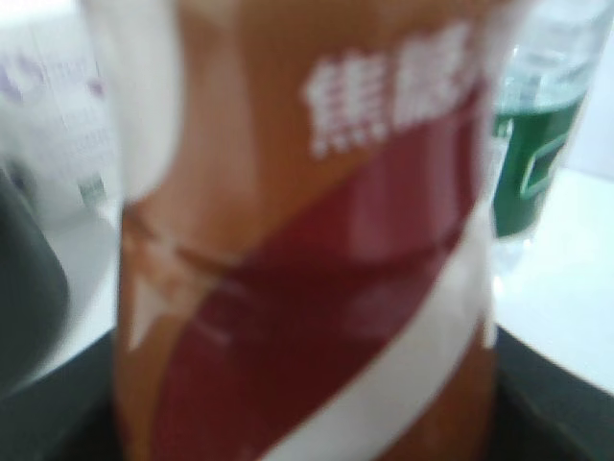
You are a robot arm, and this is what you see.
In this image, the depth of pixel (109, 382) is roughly 7.4 centimeters.
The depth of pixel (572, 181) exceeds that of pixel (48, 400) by 19.8 centimeters.
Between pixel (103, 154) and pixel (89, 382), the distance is 19.3 centimeters.
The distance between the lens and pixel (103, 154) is 24.4 centimeters.
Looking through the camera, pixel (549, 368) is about 8.0 centimeters away.
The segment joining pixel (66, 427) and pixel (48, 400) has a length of 1.0 centimeters.
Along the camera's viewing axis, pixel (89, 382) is 7.4 centimeters out.
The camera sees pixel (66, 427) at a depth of 6.1 centimeters.
